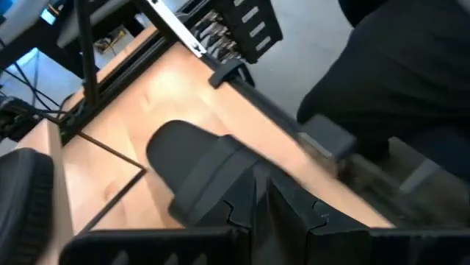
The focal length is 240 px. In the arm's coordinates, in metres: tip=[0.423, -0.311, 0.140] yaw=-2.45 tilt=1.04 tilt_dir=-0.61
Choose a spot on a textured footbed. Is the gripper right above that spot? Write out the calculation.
Textured footbed: pixel (28, 242)
Going straight down, the gripper lands at: (313, 240)
Gap right in the image ≈ -0.157 m
Gap up in the image ≈ -0.015 m
Image right, in the arm's axes = (cos(yaw), sin(yaw)) = (cos(-2.45), sin(-2.45)) = (-0.770, -0.638)
Image up, in the arm's axes = (-sin(yaw), cos(yaw)) = (0.638, -0.770)
Move = gap right × image right + gap up × image up = -0.157 × (-0.770, -0.638) + (-0.015) × (0.638, -0.770) = (0.111, 0.112) m
Target = tip + move = (0.423, -0.311) + (0.111, 0.112) = (0.534, -0.199) m
Distance to move = √(0.111² + 0.112²) = 0.158 m
Lined up (within 0.02 m)? 0.158 ≥ 0.02, so no
